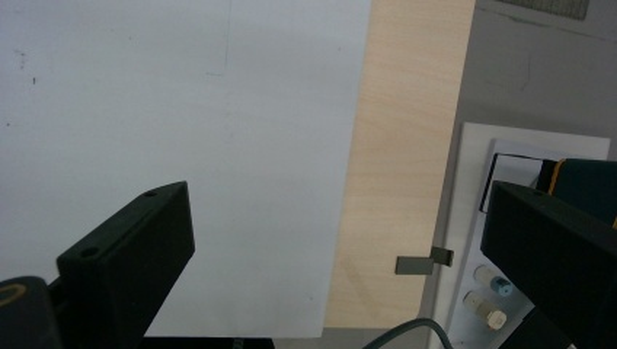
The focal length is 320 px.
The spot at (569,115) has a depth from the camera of 1293 mm.
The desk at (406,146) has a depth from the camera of 387 mm.
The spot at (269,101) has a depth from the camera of 338 mm.
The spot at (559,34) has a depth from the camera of 1240 mm.
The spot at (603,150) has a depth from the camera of 1307 mm.
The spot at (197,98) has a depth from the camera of 326 mm.
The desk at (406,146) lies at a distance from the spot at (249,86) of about 199 mm.
